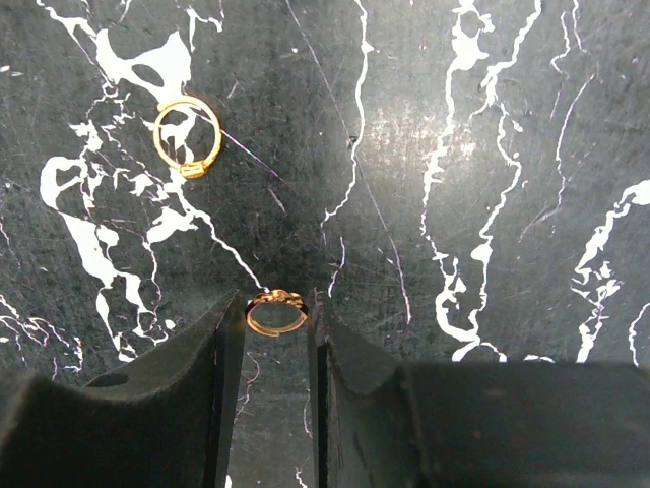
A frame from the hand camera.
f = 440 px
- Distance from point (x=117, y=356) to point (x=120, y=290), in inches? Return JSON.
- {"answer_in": 1.4}
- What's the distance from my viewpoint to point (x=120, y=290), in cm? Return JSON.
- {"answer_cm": 16.5}
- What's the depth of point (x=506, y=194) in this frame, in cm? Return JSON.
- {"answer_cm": 15.3}
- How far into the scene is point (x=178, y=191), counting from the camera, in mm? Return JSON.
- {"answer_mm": 147}
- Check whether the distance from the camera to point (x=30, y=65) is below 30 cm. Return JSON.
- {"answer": true}
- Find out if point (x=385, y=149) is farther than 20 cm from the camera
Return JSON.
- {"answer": false}
